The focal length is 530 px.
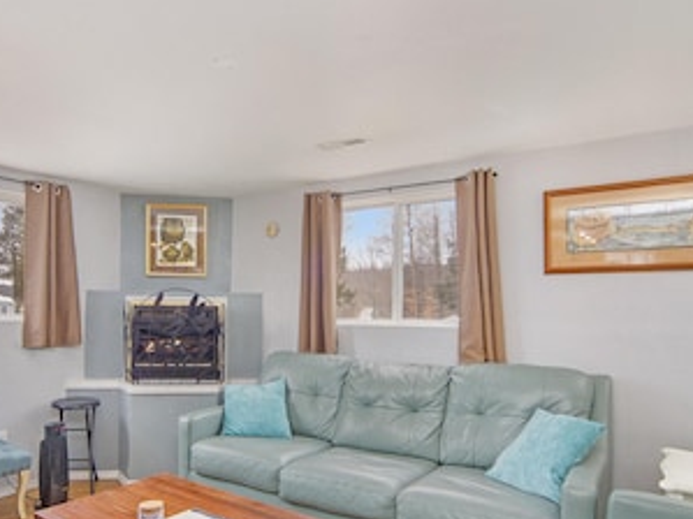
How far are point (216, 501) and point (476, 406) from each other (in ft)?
5.33

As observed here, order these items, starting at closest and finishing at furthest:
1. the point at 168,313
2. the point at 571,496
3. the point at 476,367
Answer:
the point at 571,496, the point at 476,367, the point at 168,313

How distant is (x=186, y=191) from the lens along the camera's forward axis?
4.40m

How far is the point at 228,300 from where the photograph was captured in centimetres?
433

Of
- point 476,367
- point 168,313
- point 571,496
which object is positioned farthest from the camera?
point 168,313

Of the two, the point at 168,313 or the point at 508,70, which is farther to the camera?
the point at 168,313

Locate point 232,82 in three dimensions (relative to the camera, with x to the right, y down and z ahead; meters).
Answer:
(-0.52, -0.77, 2.34)

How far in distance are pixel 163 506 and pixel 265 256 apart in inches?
105

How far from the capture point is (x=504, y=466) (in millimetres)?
2779

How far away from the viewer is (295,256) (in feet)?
14.4

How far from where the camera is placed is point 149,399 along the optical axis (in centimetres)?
378

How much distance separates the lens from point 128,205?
170 inches

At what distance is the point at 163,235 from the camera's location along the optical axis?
4419mm

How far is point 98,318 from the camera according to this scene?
400 centimetres

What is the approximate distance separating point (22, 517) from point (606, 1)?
12.9 feet

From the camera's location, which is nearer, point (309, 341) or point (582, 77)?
point (582, 77)

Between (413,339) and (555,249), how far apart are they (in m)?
1.08

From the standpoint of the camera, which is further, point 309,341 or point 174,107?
point 309,341

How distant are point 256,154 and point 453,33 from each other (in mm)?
1682

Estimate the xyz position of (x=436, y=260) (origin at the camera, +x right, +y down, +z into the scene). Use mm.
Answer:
(590, 27, 3970)

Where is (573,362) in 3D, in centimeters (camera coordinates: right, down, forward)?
(132, 64, 347)

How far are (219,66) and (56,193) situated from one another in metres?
2.31

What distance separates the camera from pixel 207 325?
412 centimetres
